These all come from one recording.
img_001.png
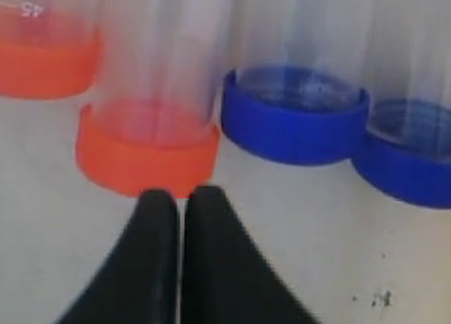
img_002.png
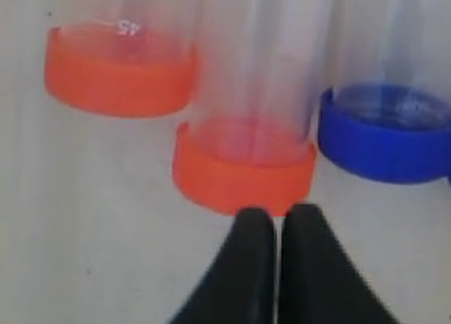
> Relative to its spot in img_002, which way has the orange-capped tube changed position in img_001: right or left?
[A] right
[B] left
[B] left
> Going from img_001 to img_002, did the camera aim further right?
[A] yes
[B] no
[B] no
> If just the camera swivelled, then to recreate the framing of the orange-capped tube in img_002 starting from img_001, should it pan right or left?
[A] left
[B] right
[A] left
